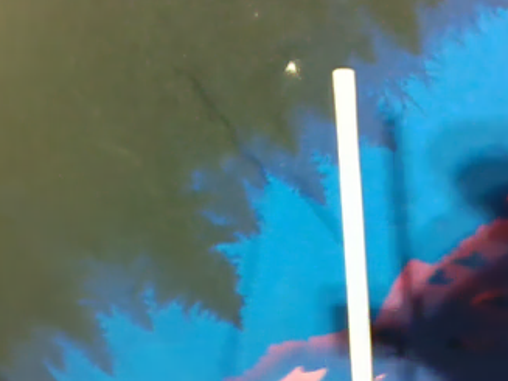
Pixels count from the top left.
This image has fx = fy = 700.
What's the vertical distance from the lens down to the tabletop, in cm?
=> It's 40.0 centimeters up.
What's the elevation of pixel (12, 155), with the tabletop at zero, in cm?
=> It's 0.0 centimeters up.
